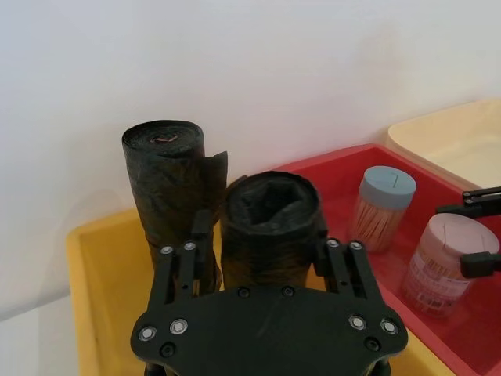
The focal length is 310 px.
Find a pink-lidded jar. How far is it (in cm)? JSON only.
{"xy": [434, 285], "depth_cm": 25.6}
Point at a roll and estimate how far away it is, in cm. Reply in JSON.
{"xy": [270, 209], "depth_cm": 15.7}
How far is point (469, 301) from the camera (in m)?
0.293
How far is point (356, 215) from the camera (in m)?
0.335
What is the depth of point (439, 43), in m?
0.420
